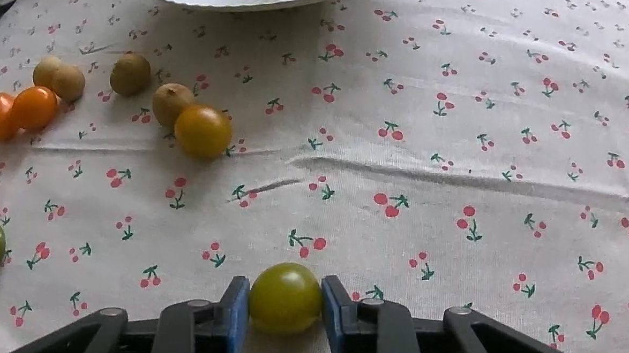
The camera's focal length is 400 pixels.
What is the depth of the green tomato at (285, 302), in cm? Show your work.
Physical span ≈ 2.6 cm
Opposite edges: (285, 262), (285, 334)
Span in the image = 334 - 262 = 72 px
Depth = focal length * physical span / span in the image = 400 * 2.6 / 72 = 14.4 cm
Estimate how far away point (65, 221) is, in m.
0.21
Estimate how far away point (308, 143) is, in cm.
21.3
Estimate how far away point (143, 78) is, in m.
0.24
